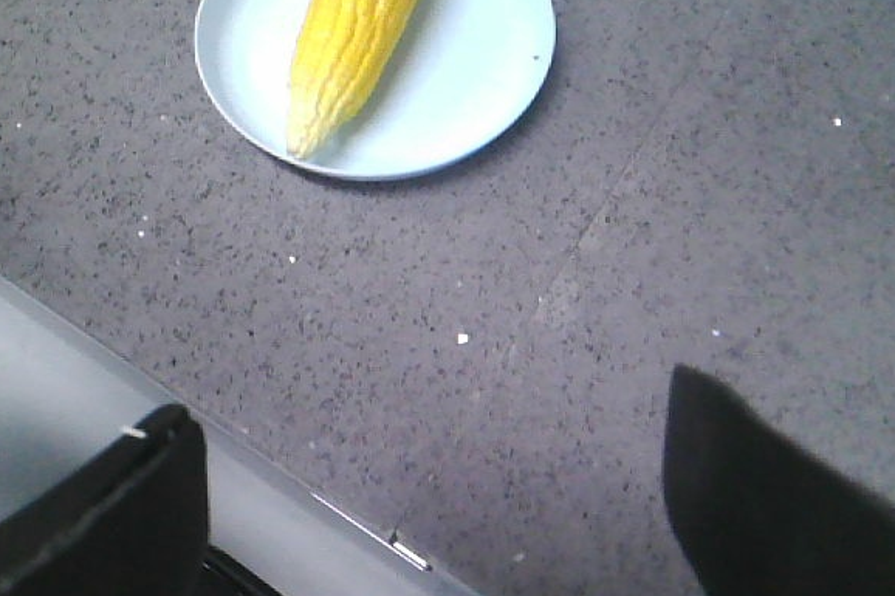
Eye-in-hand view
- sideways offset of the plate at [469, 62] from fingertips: Right 1.8 cm.
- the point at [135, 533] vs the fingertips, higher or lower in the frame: Lower.
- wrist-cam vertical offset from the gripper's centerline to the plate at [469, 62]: Up 2.0 cm.
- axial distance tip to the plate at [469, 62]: 31.3 cm.
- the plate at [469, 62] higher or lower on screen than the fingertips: Higher.
